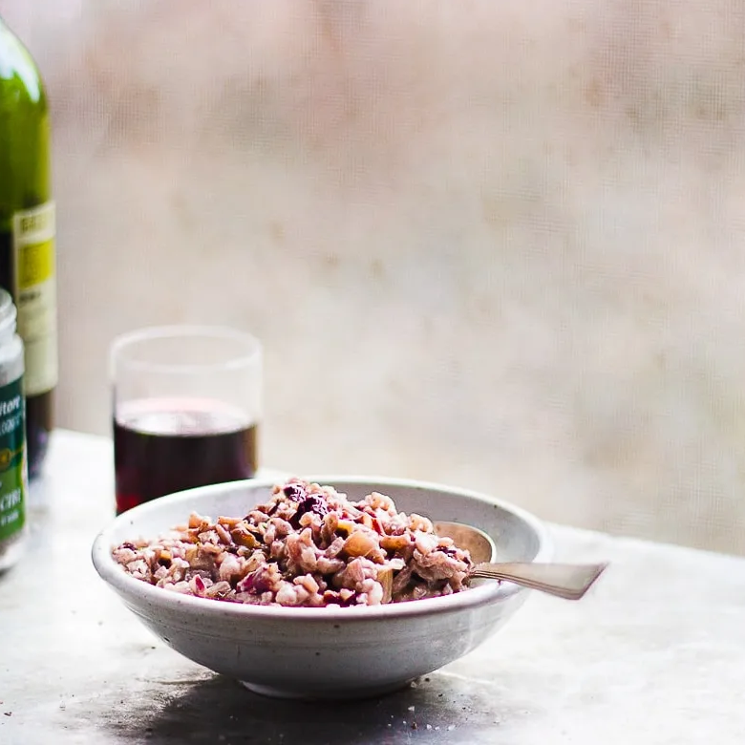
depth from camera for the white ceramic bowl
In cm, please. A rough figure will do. 71 cm.
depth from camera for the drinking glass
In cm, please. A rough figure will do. 93 cm.
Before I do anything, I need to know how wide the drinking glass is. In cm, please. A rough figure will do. 7 cm.
